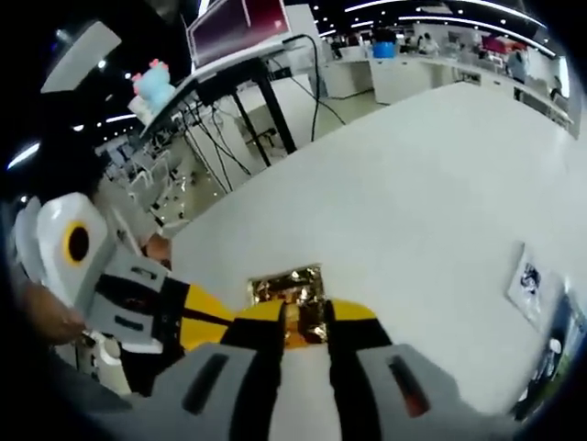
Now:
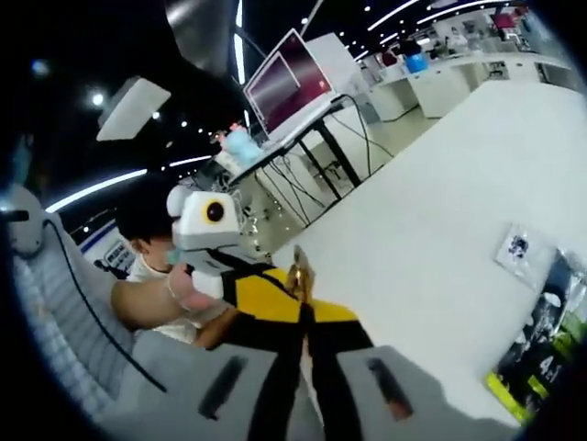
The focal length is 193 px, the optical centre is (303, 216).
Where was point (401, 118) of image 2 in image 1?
[350, 98]
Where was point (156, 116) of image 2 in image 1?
[101, 64]
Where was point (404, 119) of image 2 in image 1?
[352, 100]
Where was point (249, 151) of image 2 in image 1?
[162, 93]
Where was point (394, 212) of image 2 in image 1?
[349, 193]
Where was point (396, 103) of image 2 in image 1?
[349, 83]
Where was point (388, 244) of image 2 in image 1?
[339, 246]
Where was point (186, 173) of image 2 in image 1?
[122, 130]
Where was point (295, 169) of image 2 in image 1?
[227, 132]
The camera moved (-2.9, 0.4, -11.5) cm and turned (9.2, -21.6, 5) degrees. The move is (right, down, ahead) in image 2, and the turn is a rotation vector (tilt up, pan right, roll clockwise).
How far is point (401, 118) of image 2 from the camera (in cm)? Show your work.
Same point in image 1: (350, 98)
Lens distortion: too large to triangulate
Estimated depth ~ 288.6 cm
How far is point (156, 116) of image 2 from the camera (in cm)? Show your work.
Same point in image 1: (101, 64)
Lens distortion: too large to triangulate
Estimated depth ~ 220.5 cm
